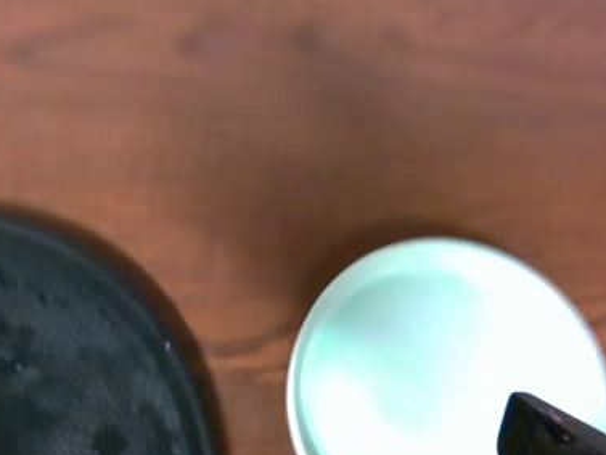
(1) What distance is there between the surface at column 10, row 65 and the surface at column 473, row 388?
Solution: 40.1 cm.
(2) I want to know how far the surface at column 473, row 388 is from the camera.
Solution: 33.8 cm.
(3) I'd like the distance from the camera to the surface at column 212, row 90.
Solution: 40.0 cm.
